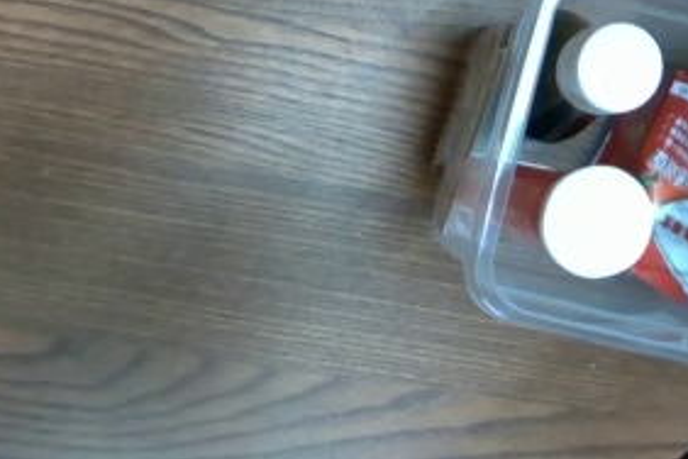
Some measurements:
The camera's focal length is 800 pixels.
Q: Not the length, the width: how wide is the white cap near column 594, row 220 (centimeters)?
A: 3.5 cm
